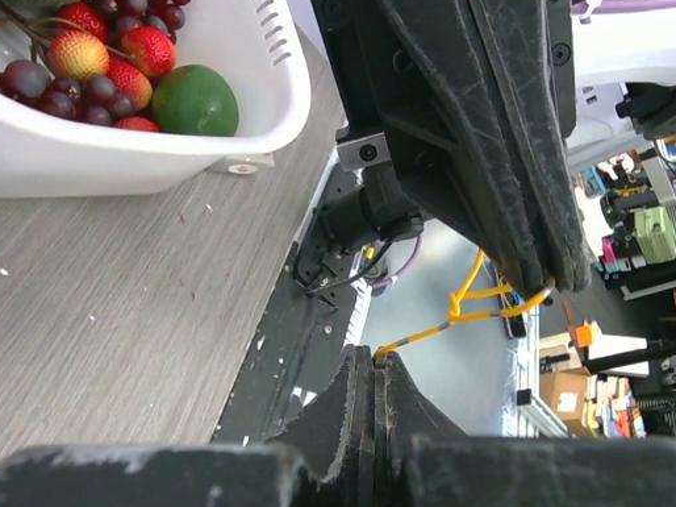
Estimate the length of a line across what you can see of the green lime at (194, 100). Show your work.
Real span ≈ 6.3 cm
Endpoints: (151, 100), (236, 100)
Span in pixels = 236 - 151 = 85 px
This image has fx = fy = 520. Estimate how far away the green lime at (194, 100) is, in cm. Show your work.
Depth = focal length × real span / span in pixels = 520 × 6.3 / 85 = 38.5 cm
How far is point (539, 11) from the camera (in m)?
0.11
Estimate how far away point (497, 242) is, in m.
0.12
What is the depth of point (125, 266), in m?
0.41
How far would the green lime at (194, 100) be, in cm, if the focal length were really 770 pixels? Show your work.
Depth = focal length × real span / span in pixels = 770 × 6.3 / 85 = 57.1 cm
